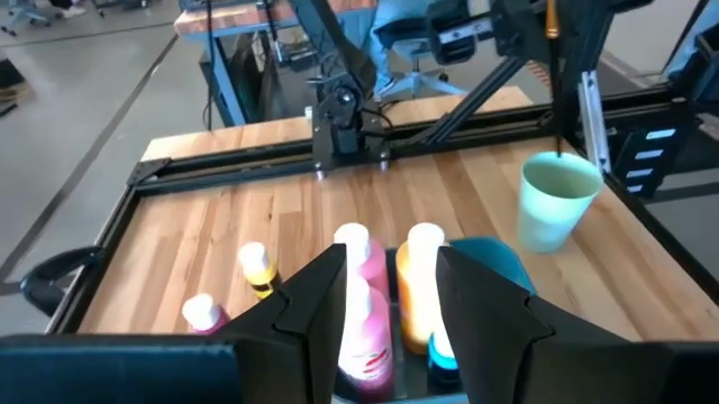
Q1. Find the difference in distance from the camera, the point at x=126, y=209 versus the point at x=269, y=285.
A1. 0.6 feet

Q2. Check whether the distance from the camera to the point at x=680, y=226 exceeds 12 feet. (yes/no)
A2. no

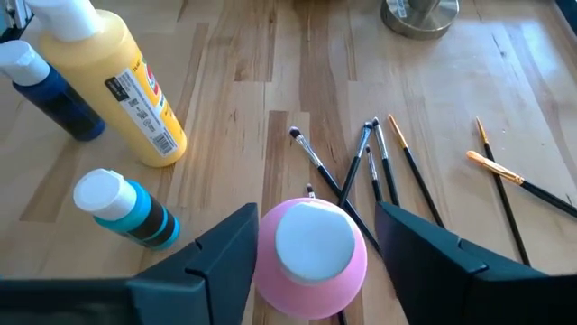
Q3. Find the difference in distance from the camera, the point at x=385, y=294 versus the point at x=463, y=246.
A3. 0.6 feet

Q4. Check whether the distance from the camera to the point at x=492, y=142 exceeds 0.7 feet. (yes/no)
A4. yes

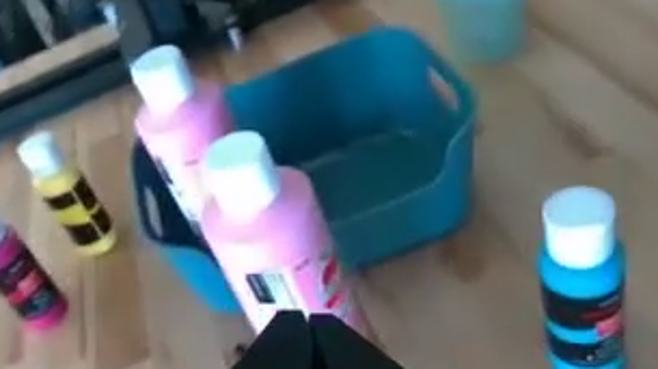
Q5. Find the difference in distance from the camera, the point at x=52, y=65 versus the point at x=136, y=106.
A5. 0.5 feet

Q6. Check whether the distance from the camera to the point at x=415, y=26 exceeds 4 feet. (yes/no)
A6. no

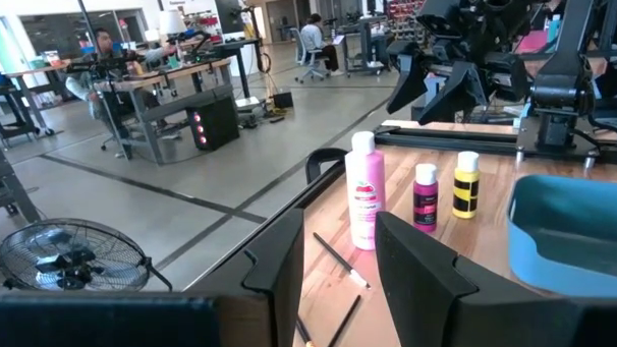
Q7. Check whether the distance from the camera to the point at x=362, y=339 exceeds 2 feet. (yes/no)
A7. no

